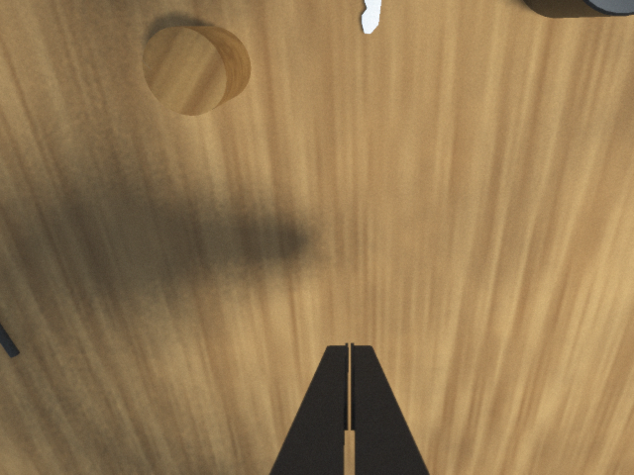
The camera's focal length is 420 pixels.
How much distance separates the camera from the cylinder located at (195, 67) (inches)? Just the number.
4.8
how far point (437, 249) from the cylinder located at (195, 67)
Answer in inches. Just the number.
4.4
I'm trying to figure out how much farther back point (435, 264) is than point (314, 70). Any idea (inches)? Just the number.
1.2
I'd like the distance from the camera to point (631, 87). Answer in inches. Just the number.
5.3
